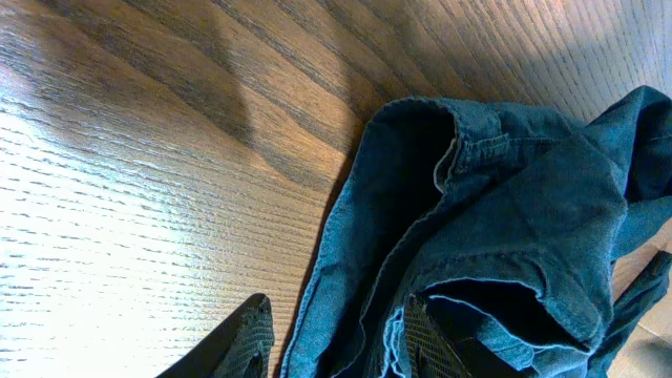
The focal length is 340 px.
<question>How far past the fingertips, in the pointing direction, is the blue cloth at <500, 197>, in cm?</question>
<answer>Around 4.9 cm to go.</answer>
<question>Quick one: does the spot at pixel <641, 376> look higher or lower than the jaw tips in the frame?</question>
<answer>The spot at pixel <641, 376> is lower in the frame.</answer>
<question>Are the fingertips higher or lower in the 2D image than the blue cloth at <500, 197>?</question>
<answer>In the 2D image, the fingertips appear lower than the blue cloth at <500, 197>.</answer>
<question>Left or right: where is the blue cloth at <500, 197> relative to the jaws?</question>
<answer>Hmm, right.</answer>
